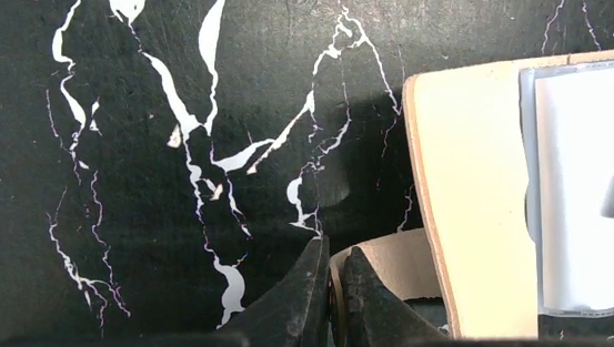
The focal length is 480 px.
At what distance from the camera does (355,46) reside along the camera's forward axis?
0.170 metres

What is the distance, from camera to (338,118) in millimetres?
173

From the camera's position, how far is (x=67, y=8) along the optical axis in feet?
0.526

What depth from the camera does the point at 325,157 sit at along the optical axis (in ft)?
0.575

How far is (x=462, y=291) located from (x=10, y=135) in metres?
0.159

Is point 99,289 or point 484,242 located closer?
point 484,242

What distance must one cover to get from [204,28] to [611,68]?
138 millimetres

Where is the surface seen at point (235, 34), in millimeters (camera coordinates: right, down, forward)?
(-23, -46, 166)

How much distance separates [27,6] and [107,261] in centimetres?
8.7

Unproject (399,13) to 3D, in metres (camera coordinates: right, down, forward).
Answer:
(0.033, -0.056, 0.169)

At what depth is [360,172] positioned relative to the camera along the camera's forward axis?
177mm

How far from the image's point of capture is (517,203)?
15.6 cm

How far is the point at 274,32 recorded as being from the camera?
0.167 m

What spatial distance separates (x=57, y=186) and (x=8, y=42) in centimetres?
4.8

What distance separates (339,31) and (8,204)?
0.127 m

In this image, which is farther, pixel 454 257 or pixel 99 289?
pixel 99 289

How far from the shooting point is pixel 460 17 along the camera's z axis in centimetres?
17.1

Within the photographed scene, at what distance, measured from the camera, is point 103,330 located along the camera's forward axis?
179mm

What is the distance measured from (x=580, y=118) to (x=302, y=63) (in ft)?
0.318

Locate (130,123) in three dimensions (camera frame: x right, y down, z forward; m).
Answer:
(-0.059, -0.017, 0.168)

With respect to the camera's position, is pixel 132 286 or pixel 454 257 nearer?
pixel 454 257
